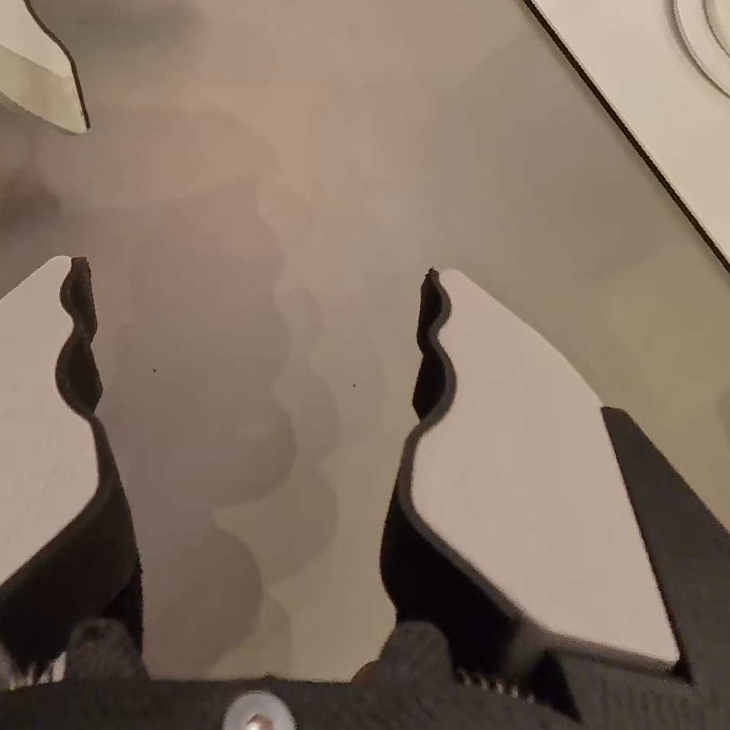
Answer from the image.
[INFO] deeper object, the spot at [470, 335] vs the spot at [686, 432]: spot at [686, 432]
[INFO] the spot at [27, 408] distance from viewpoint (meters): 0.08
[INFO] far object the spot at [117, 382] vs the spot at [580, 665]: spot at [117, 382]
